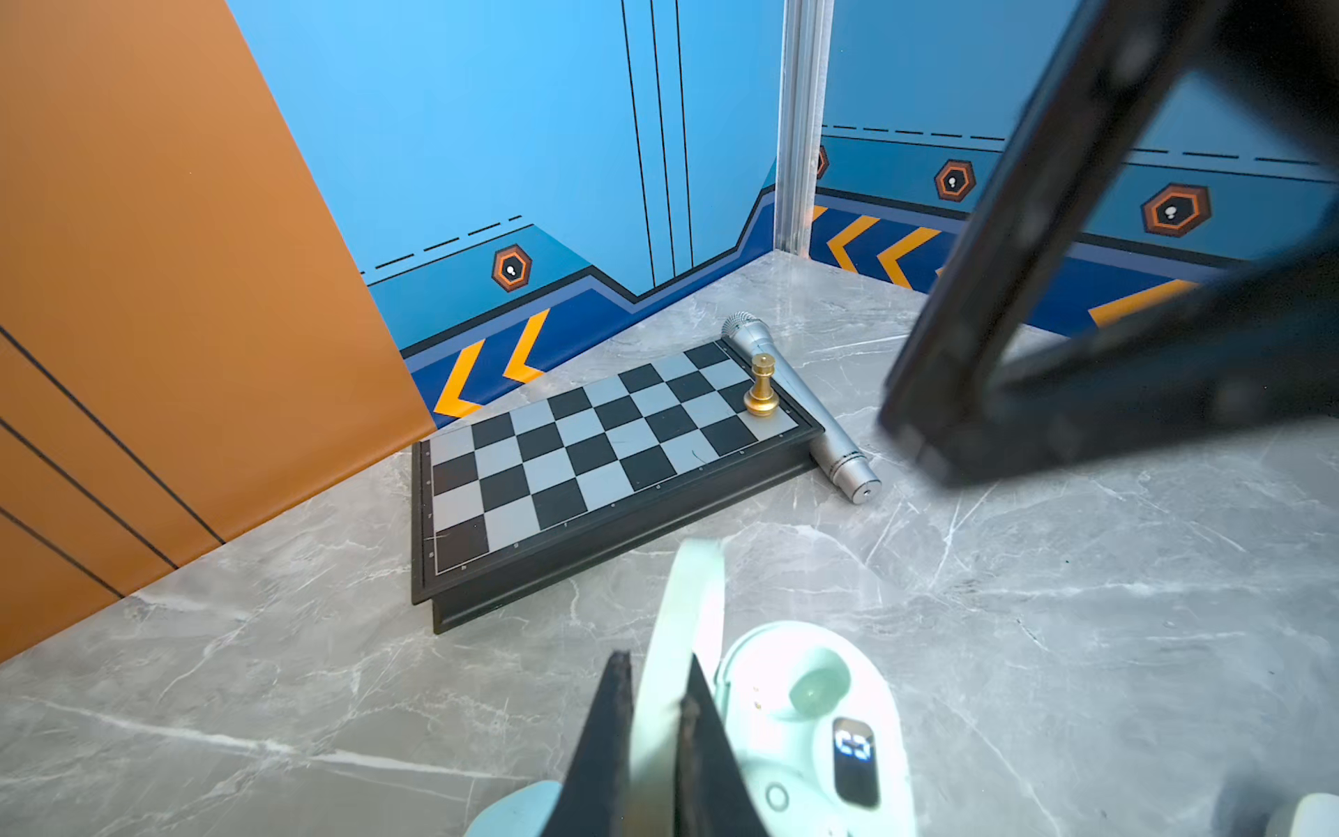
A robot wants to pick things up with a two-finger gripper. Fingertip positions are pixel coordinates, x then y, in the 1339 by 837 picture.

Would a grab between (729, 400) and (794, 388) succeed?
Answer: Yes

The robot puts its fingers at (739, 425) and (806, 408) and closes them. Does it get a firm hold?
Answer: No

